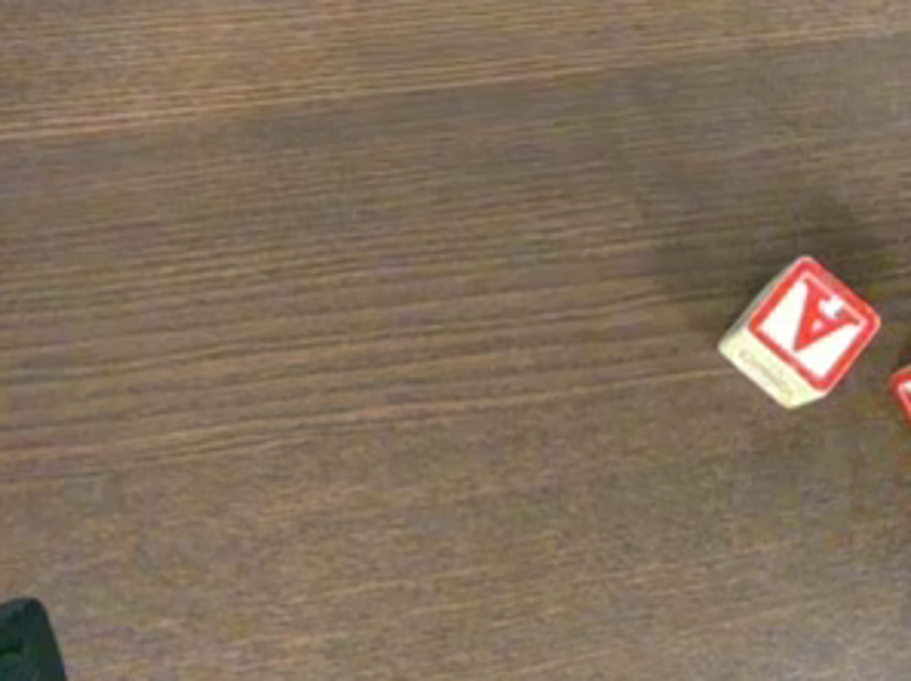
(1) Once the photo is flipped left to right, which side of the frame holds the red-lettered block located at 795,338, left or right?
Solution: left
(2) If the robot was trying to centre the red-lettered block located at 795,338, did its aim overshoot to the right?
Solution: no
